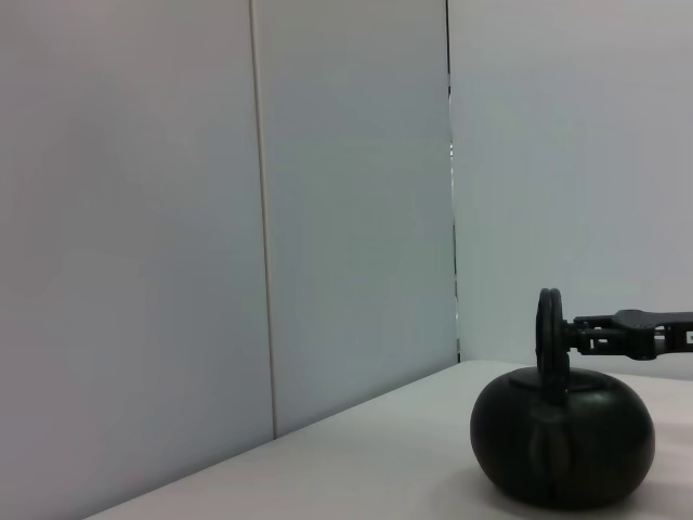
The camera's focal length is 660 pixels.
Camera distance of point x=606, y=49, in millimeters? 819
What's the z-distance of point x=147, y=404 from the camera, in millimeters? 556
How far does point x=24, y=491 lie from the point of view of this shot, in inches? 18.8
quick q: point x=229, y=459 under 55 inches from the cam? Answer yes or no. Yes.
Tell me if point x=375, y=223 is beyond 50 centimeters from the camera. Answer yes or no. Yes.
